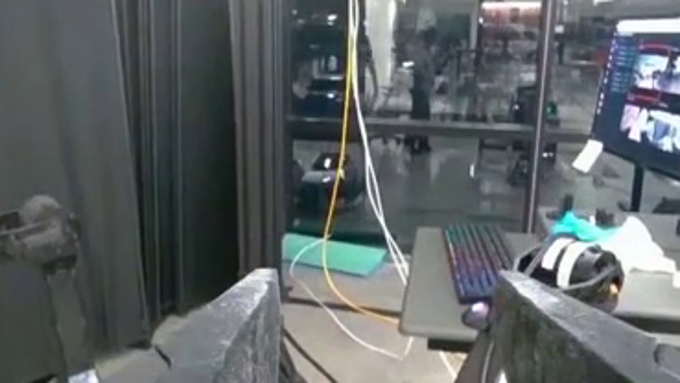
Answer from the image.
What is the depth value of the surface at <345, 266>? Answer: It's roughly 3.57 meters from the lens.
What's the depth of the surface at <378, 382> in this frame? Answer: Somewhere near 2.56 meters.
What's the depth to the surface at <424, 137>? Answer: 3.72 meters.
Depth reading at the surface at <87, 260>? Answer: I'd say 2.47 meters.
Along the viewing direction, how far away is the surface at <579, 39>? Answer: I'd estimate 3.46 meters.
